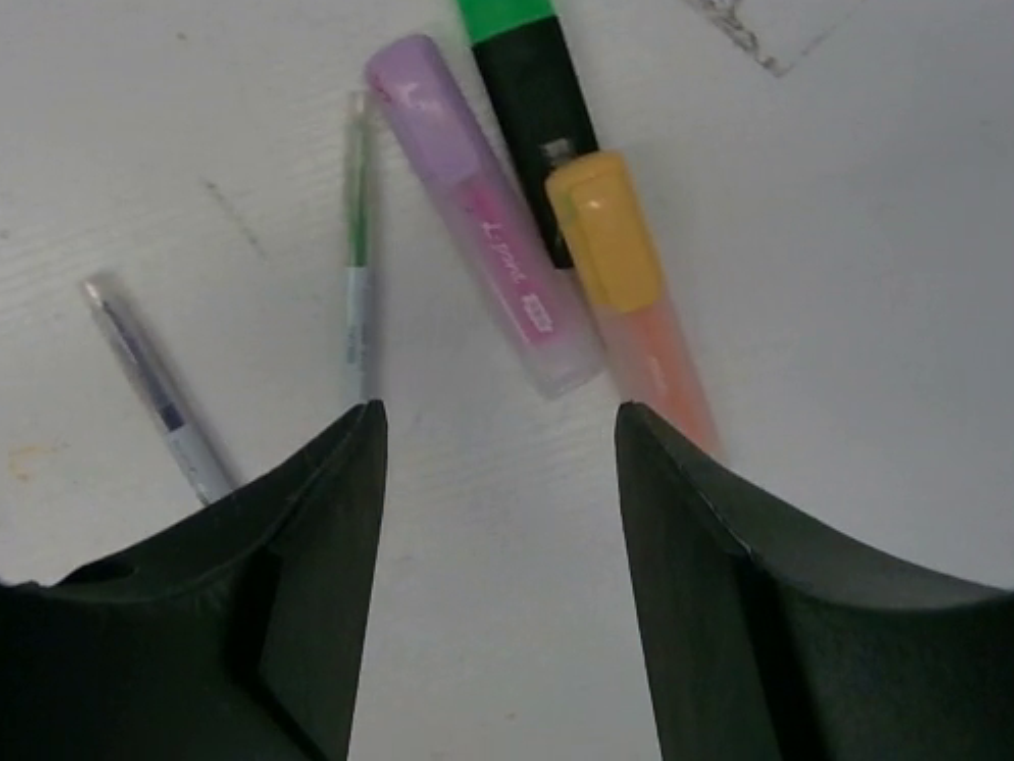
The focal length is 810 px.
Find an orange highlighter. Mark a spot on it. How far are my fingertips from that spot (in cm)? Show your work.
Where the fingertips would meet: pixel (498, 381), depth ≈ 14.9 cm
Orange highlighter: pixel (592, 190), depth ≈ 22.6 cm
Forward = object depth − fingertip depth = 22.6 − 14.9 = 7.7 cm
Right of the fingertips ≈ 2.6 cm
Down from the fingertips ≈ -4.4 cm
Straight-line distance = √(forward² + right² + down²) = √(7.7² + 2.6² + (-4.4)²) = 9.2 cm
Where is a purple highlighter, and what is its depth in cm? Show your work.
Position in the image: (537, 307)
Edge pixels: (388, 45), (581, 382)
Size in the image = √((581 − 388)² + (382 − 45)²) = 388 px
Actual size ≈ 12.0 cm
Distance = focal length × actual size ÷ size in the image = 810 × 12.0 ÷ 388 = 25.1 cm
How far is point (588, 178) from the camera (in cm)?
22.5
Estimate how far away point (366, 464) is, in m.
0.12
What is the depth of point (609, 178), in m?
0.23
